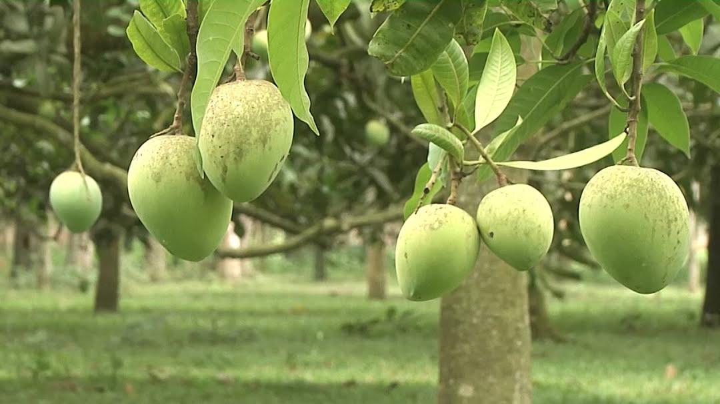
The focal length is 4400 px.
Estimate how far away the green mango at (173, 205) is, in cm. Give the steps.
Opposite edges: (145, 141), (211, 254)
True span: about 10.9 cm
Span in the image = sqrt((211 - 145)^2 + (254 - 141)^2) = 131 px
Distance = focal length * true span / span in the image = 4400 * 10.9 / 131 = 366.1 cm
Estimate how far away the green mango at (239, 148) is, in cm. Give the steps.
Opposite edges: (246, 79), (246, 202)
True span: about 10.1 cm
Span in the image = 202 - 79 = 123 px
Distance = focal length * true span / span in the image = 4400 * 10.1 / 123 = 361.3 cm
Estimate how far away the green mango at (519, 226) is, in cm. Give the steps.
Opposite edges: (518, 183), (518, 270)
True span: about 7.4 cm
Span in the image = 270 - 183 = 87 px
Distance = focal length * true span / span in the image = 4400 * 7.4 / 87 = 374.3 cm
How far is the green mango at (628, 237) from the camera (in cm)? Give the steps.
Opposite edges: (635, 165), (635, 292)
True span: about 10.6 cm
Span in the image = 292 - 165 = 127 px
Distance = focal length * true span / span in the image = 4400 * 10.6 / 127 = 367.2 cm
